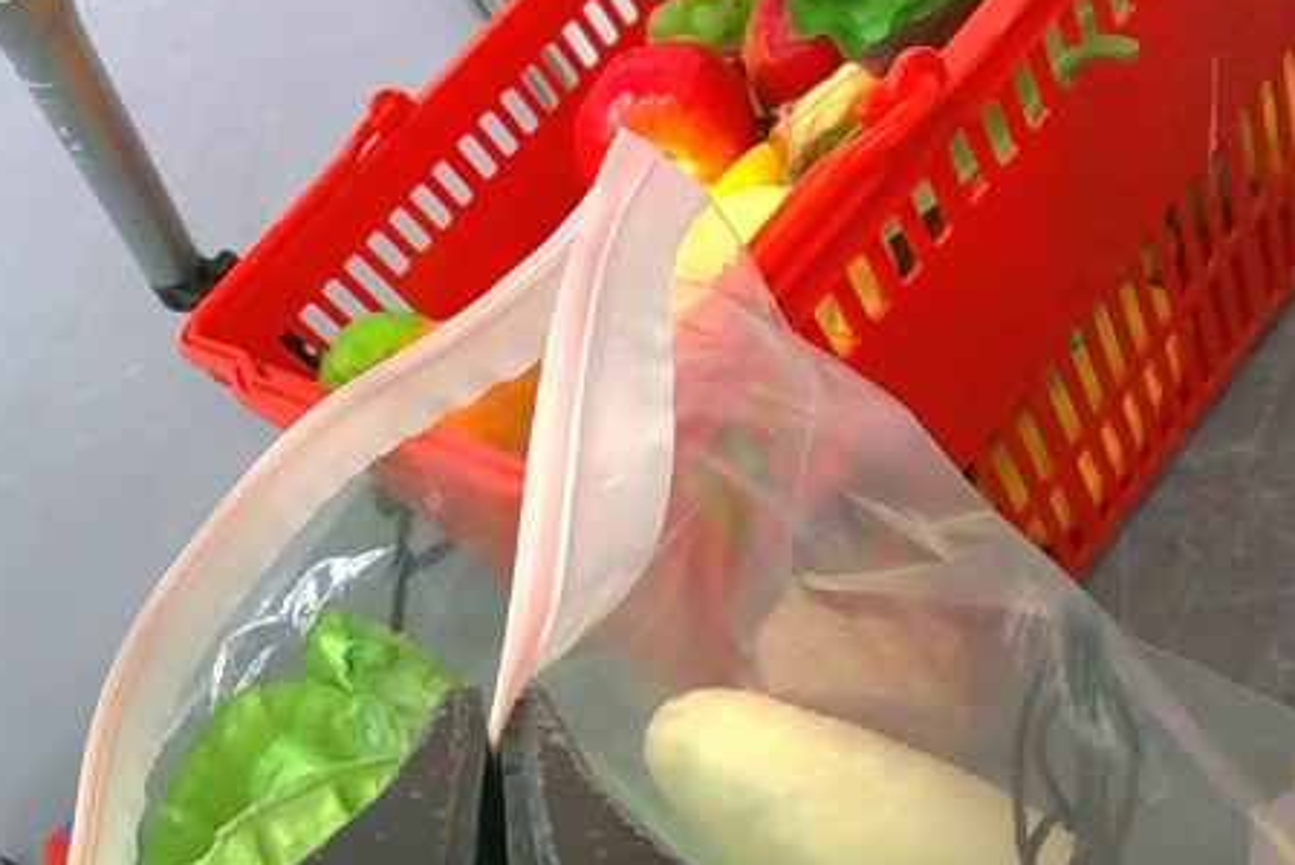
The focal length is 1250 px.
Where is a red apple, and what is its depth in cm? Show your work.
Pixel: (672, 91)
Edge pixels: (580, 104), (756, 116)
Apparent size = √((756 − 580)² + (116 − 104)²) = 176 px
Physical size ≈ 7.4 cm
Depth = focal length × physical size / apparent size = 1250 × 7.4 / 176 = 52.6 cm
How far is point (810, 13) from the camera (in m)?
0.485
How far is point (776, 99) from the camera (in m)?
0.528
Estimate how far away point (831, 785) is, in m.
0.169
